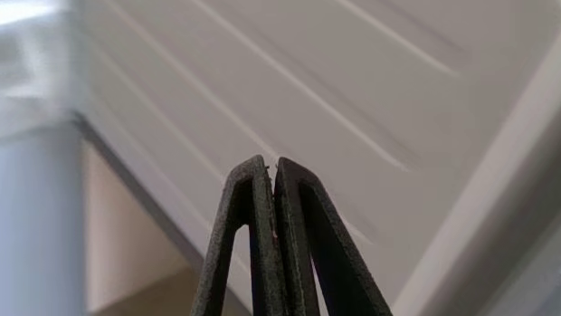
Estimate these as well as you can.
The depth of the spot at pixel (159, 91) is forty centimetres.
Measured in 3D, the distance from the spot at pixel (152, 194) to the spot at pixel (158, 139) is six centimetres.
Along the camera's viewing axis, the spot at pixel (377, 234) is twenty-nine centimetres out.
